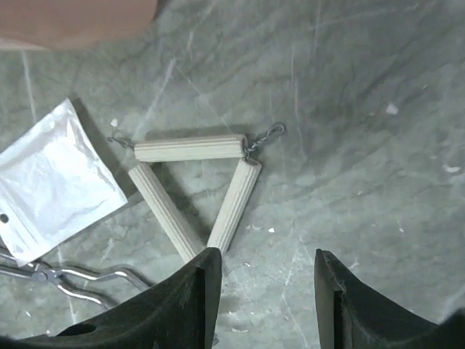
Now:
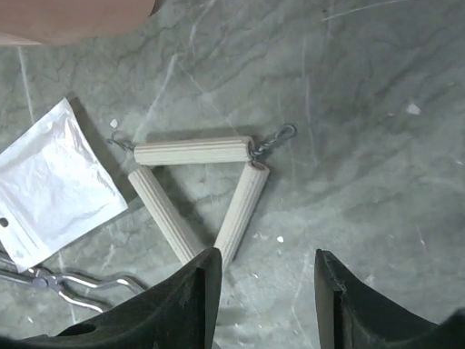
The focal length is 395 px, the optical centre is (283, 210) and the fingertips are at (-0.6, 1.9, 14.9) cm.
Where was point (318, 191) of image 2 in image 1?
[306, 184]
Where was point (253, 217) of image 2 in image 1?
[246, 210]
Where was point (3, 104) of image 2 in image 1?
[5, 104]
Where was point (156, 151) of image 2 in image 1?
[155, 148]
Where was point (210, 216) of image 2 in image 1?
[205, 209]
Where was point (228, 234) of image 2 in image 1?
[223, 226]
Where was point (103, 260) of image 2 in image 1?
[101, 253]
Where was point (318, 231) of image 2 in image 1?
[306, 222]
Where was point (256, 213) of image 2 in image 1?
[249, 205]
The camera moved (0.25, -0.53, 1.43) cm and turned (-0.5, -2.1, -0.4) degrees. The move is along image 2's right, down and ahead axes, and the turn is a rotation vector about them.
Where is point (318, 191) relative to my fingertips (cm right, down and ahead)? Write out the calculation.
Match in image 1: (306, 184)
Lens distortion: small
Corrected for the turn = (306, 184) rotated by (0.5, 2.1, 0.4) degrees = (321, 181)
Parallax in y = 181 - 191 = -10 px
Pixels from centre = 181 - 210 = -29 px
Depth = (focal length * move down - pixels from centre * move ahead) / parallax = (395 * (-0.53) - (-29) * 1.43) / (-10) = (-209.35 - (-41.47)) / (-10) = -167.88 / (-10) = 16.8 cm
Right of the camera = (x - centre x) * depth / focal length = (318 - 283) * 16.8 / 395 = 1.5 cm
Down from the camera = (y - centre y) * depth / focal length = (191 - 210) * 16.8 / 395 = -0.8 cm
Offset = (right, down, depth) - fingertips = (1.5, -0.8, 16.8) - (-0.6, 1.9, 14.9) = (2.1, -2.7, 1.9) cm
Between the fingers? no
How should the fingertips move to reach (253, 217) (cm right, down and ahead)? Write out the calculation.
Match in image 1: (246, 210)
Lens distortion: small
Corrected for the turn = (246, 210) rotated by (0.5, 2.1, 0.4) degrees = (261, 206)
Parallax in y = 206 - 217 = -11 px
Pixels from centre = 206 - 210 = -4 px
Depth = (focal length * move down - pixels from centre * move ahead) / parallax = (395 * (-0.53) - (-4) * 1.43) / (-11) = (-209.35 - (-5.72)) / (-11) = -203.63 / (-11) = 18.5 cm
Right of the camera = (x - centre x) * depth / focal length = (253 - 283) * 18.5 / 395 = -1.4 cm
Down from the camera = (y - centre y) * depth / focal length = (217 - 210) * 18.5 / 395 = 0.3 cm
Offset = (right, down, depth) - fingertips = (-1.4, 0.3, 18.5) - (-0.6, 1.9, 14.9) = (-0.8, -1.6, 3.6) cm
Between the fingers? no
